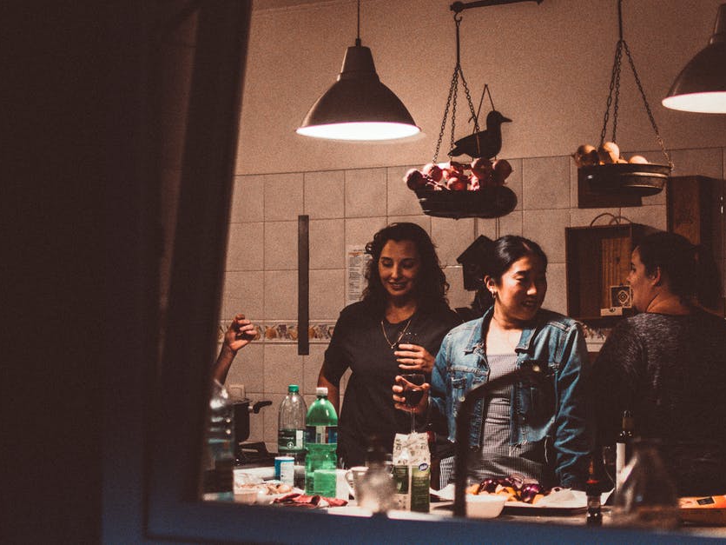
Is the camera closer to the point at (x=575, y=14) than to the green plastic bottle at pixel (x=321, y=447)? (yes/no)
No

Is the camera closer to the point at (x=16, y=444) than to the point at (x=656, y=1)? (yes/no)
Yes

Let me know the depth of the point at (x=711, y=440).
469cm

